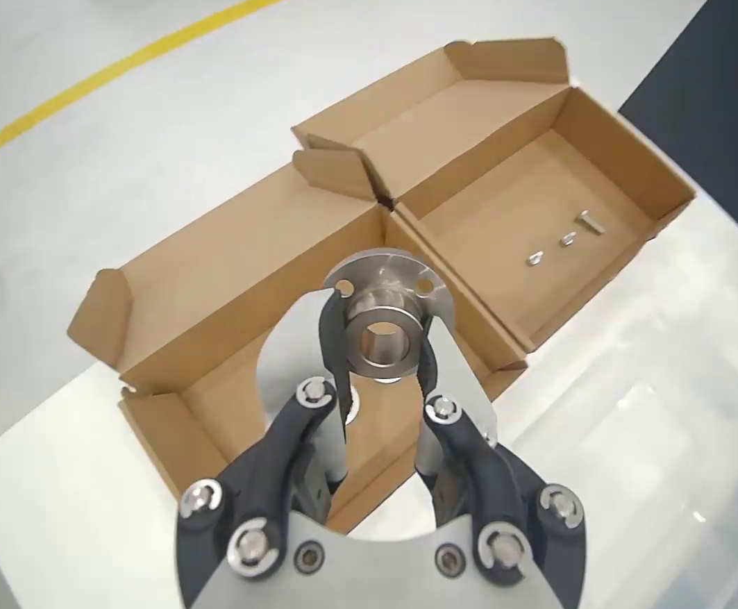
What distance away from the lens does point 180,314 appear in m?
0.35

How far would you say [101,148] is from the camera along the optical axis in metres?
1.29

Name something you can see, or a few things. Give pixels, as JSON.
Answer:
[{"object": "steel flanged bushing", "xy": [385, 334]}]

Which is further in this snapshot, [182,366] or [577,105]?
[577,105]

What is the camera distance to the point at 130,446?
0.34 meters

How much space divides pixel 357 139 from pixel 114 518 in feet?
1.88

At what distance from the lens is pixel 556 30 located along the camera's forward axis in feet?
5.31

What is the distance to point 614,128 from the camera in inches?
16.52

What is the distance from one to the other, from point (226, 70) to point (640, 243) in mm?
1663

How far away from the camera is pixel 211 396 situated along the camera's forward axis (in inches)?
14.01

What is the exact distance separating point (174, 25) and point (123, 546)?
2.02m

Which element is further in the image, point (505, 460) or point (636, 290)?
point (636, 290)

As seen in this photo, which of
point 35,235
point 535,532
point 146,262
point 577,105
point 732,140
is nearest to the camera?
point 535,532

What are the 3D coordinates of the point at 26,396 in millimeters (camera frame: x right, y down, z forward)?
(-1099, 291, 1003)

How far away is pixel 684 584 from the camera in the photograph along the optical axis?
297 millimetres

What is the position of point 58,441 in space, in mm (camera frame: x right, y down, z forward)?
(-338, 148, 339)

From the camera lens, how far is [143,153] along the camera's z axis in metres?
1.29

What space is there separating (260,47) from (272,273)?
1612 millimetres
